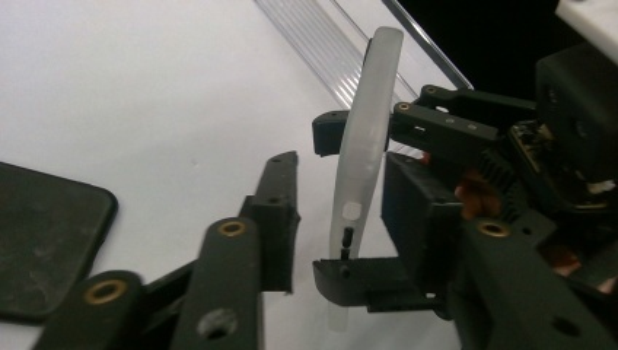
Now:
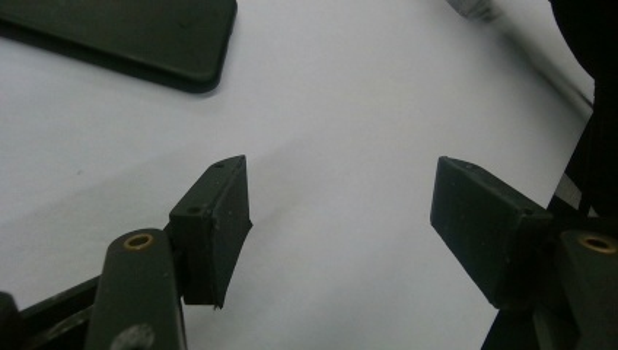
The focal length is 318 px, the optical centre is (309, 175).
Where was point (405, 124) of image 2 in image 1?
[290, 309]
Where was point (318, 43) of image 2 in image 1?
[208, 224]
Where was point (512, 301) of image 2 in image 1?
on the gripper
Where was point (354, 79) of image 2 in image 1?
hidden
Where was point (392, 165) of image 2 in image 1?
out of view
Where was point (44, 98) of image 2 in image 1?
out of view
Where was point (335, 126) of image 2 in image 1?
hidden
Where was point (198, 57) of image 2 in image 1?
[50, 286]
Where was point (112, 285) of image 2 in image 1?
on the gripper
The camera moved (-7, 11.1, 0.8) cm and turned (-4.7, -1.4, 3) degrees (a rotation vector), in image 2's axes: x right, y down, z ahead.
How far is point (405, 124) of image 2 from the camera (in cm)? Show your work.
Same point in image 1: (290, 309)
Lens distortion: small
Corrected for the turn = (290, 309) rotated by (4.7, 1.4, -3) degrees = (304, 280)
Disparity in y = 280 - 124 = 156 px
Pixels from centre = 280 - 175 = 105 px
Depth = (focal length * move down - pixels from centre * move ahead) / disparity = (318 * 11.1 - 105 * 0.8) / 156 = (3529.8 - 84) / 156 = 3445.8 / 156 = 22.1 cm
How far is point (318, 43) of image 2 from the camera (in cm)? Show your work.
Same point in image 1: (208, 224)
Lens distortion: small
Corrected for the turn = (208, 224) rotated by (4.7, 1.4, -3) degrees = (219, 202)
Disparity in y = 202 - 43 = 159 px
Pixels from centre = 202 - 175 = 27 px
Depth = (focal length * move down - pixels from centre * move ahead) / disparity = (318 * 11.1 - 27 * 0.8) / 159 = (3529.8 - 21.6) / 159 = 3508.2 / 159 = 22.1 cm
